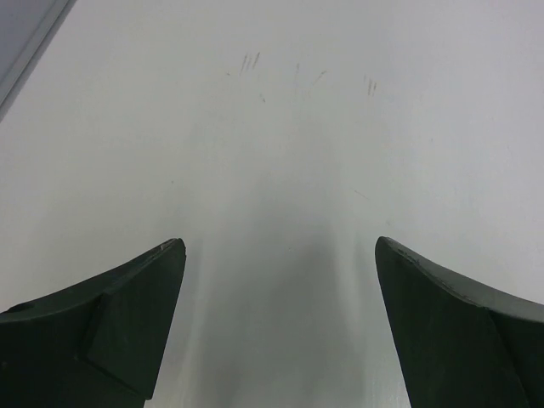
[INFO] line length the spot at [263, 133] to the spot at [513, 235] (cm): 16.4
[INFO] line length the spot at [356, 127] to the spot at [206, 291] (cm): 14.3
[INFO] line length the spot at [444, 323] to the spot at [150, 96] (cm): 23.2
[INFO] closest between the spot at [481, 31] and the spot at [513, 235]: spot at [513, 235]
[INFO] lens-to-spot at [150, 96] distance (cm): 24.0
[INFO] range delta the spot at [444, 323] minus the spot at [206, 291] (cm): -9.2
